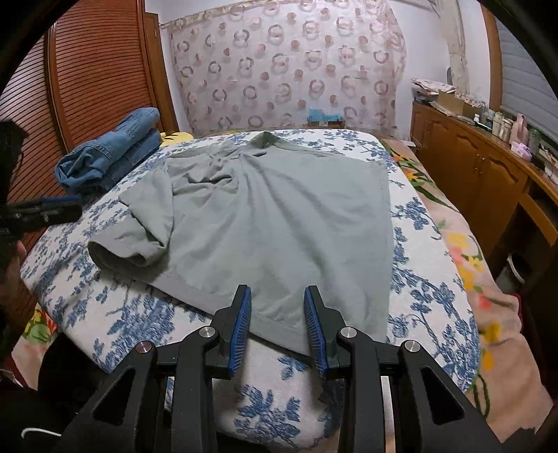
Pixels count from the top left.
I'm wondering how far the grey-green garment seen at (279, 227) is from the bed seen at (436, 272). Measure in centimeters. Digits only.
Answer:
13.1
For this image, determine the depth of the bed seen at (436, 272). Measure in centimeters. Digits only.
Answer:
13.2
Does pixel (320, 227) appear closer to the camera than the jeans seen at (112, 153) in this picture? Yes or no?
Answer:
yes
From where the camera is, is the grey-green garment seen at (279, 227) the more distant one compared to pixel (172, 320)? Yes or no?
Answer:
yes
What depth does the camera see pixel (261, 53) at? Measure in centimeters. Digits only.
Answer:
150.9
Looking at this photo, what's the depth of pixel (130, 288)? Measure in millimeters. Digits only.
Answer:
152
